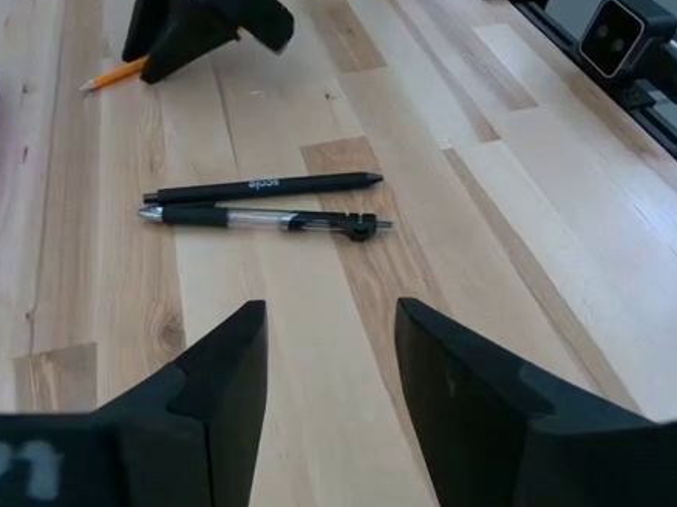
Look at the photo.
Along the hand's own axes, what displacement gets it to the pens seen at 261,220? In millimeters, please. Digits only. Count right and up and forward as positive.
[-28, -35, 178]

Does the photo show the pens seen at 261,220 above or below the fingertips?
Above.

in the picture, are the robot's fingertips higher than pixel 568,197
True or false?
False.

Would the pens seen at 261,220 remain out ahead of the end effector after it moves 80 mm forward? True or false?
True.

